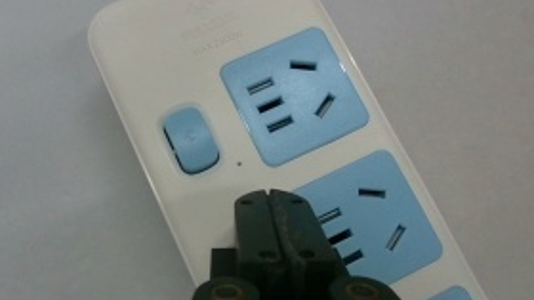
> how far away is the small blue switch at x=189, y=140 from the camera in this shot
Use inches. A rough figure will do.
5in.
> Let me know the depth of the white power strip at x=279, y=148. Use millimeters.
117mm.
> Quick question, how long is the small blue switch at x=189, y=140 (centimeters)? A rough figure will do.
2cm.
